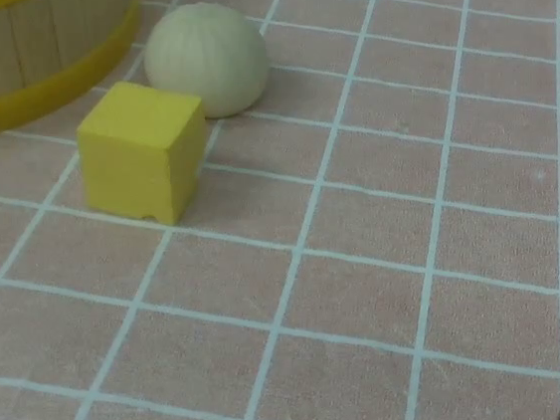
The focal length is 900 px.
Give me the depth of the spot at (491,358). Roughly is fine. around 0.28m
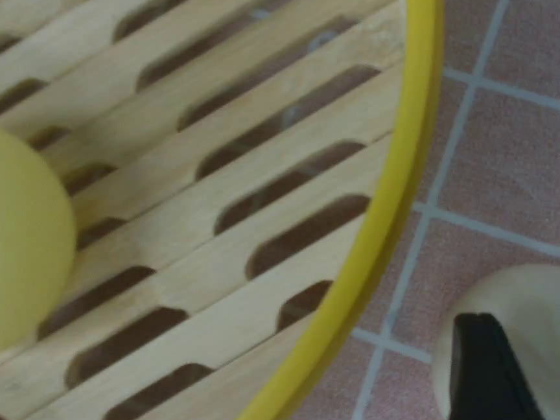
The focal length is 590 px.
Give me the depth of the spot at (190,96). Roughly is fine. around 0.16m
